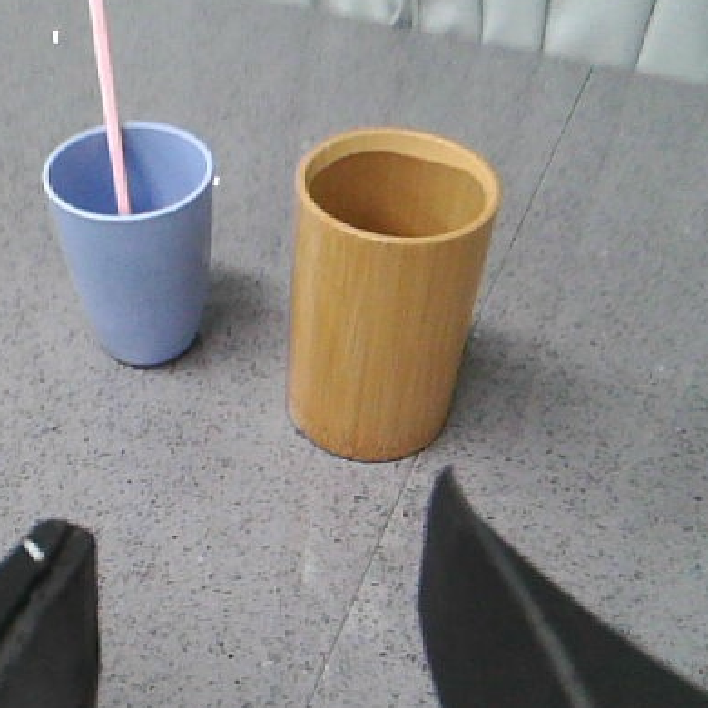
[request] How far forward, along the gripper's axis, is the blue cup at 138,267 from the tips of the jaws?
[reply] 11.4 inches
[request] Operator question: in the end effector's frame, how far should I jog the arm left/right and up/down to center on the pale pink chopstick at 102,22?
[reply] Left by 2.6 inches; up by 2.4 inches
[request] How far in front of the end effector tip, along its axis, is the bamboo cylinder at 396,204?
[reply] 11.8 inches
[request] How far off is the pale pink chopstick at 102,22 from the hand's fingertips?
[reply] 13.5 inches
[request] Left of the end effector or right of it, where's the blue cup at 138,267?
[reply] Left
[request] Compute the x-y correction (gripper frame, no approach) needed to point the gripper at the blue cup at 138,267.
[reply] Left by 1.9 inches; down by 1.7 inches
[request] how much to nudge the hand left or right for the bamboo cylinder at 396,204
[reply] Right by 2.6 inches
